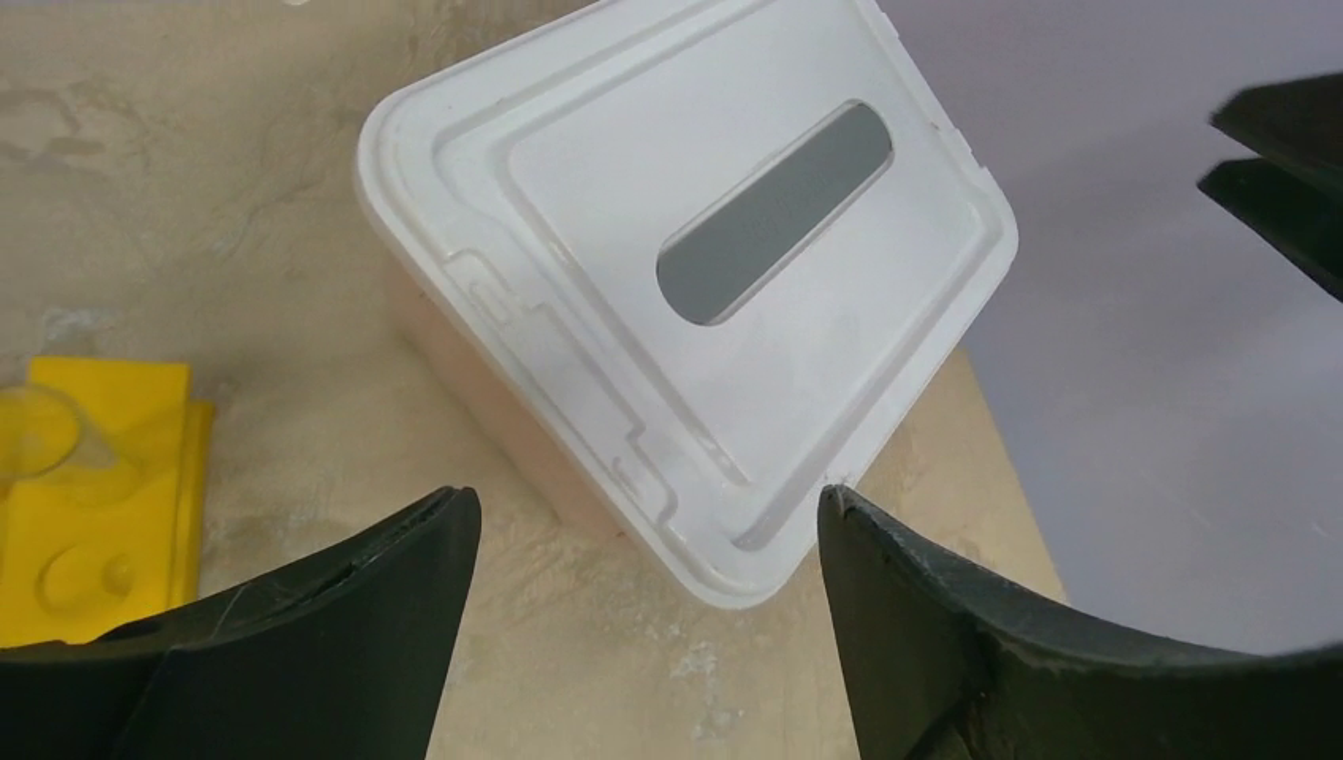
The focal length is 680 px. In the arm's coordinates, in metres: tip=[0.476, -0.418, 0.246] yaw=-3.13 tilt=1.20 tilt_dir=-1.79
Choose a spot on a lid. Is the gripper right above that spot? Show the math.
Lid: pixel (683, 198)
Spot straight below the gripper: (539, 528)
Offset right in the image ~ 0.044 m
Offset up in the image ~ 0.122 m
Image right, in the arm's axes = (cos(yaw), sin(yaw)) = (cos(-3.13), sin(-3.13)) = (-1.000, -0.012)
Image up, in the arm's axes = (-sin(yaw), cos(yaw)) = (0.012, -1.000)
Move = offset right * image right + offset up * image up = 0.044 * (-1.000, -0.012) + 0.122 * (0.012, -1.000) = (-0.043, -0.123) m
New position = tip + move = (0.476, -0.418) + (-0.043, -0.123) = (0.433, -0.541) m
Length of the move = sqrt((-0.043)**2 + (-0.123)**2) = 0.130 m
Lined up (within 0.02 m)? 0.130 >= 0.02, so no
